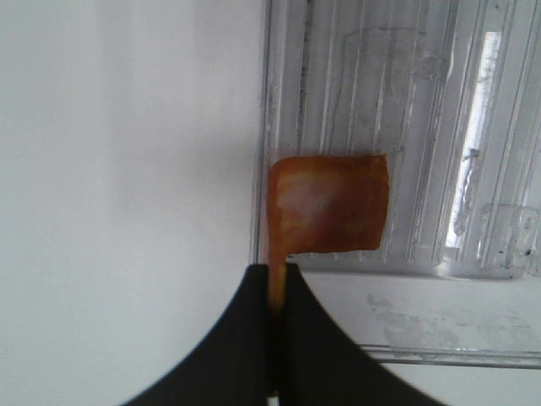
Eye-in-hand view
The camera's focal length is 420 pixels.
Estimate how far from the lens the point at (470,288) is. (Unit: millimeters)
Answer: 196 millimeters
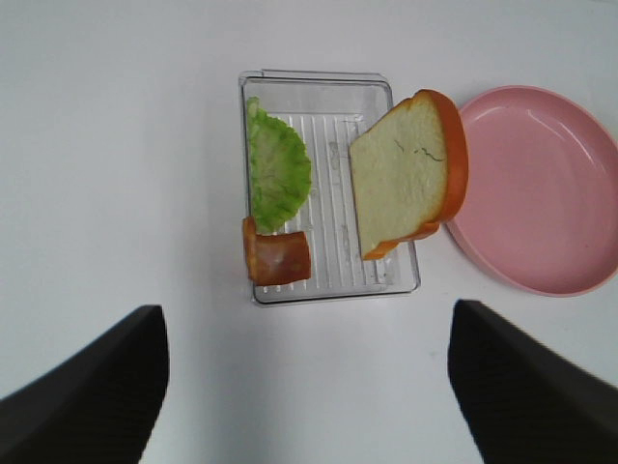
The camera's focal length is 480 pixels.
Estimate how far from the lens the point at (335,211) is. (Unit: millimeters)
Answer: 427 millimeters
